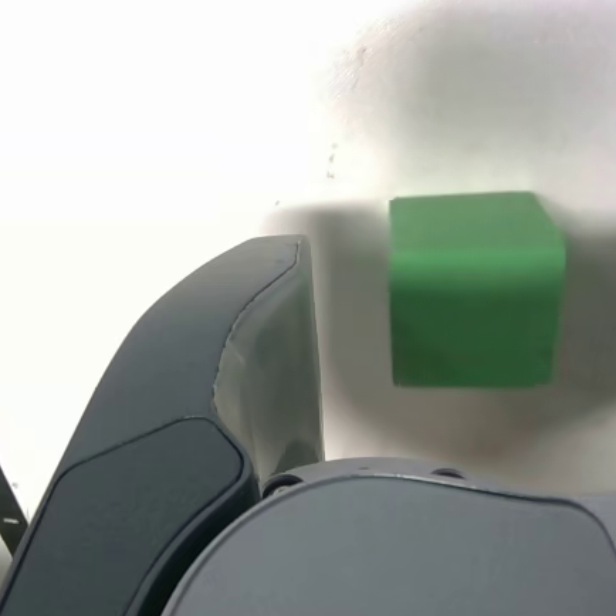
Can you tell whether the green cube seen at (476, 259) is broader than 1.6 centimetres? yes
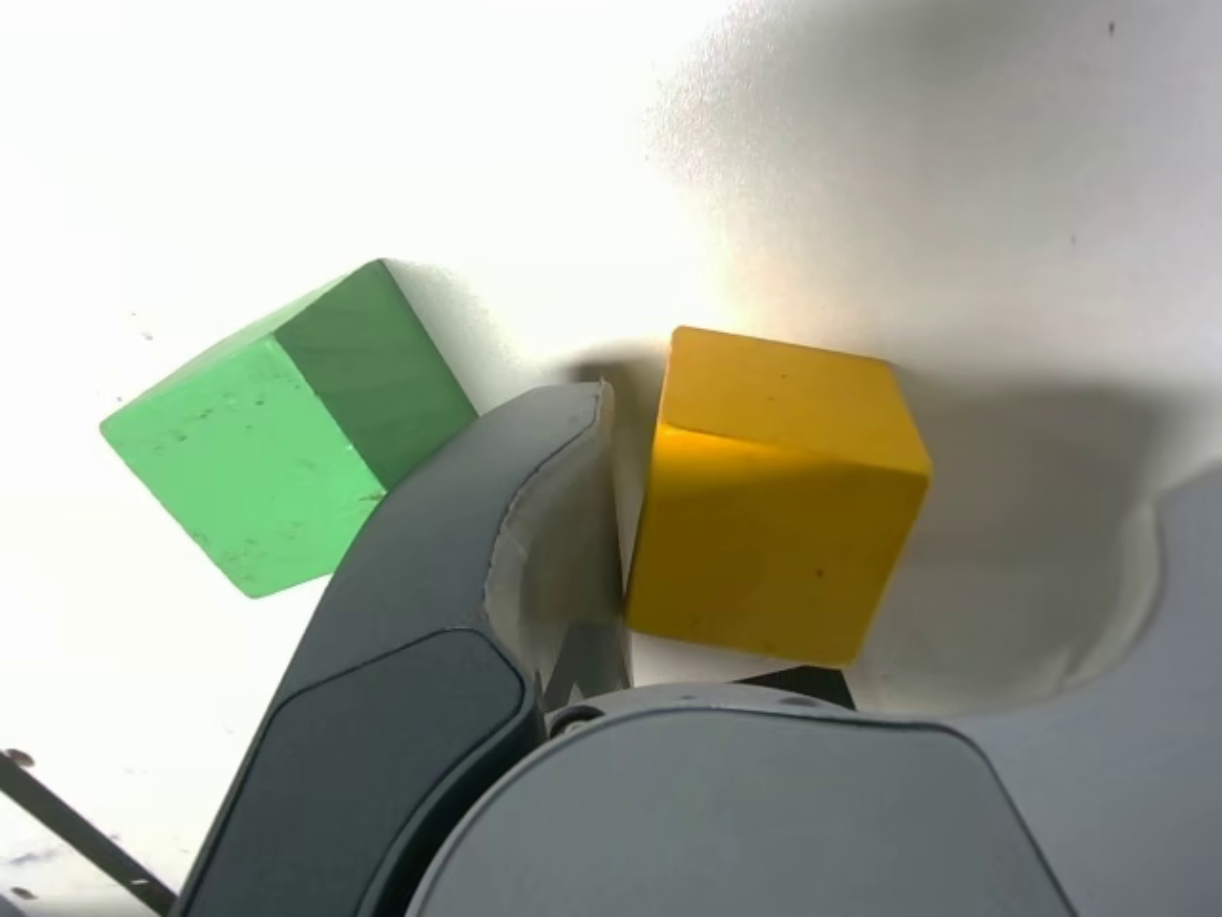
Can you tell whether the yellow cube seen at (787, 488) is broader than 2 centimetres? yes
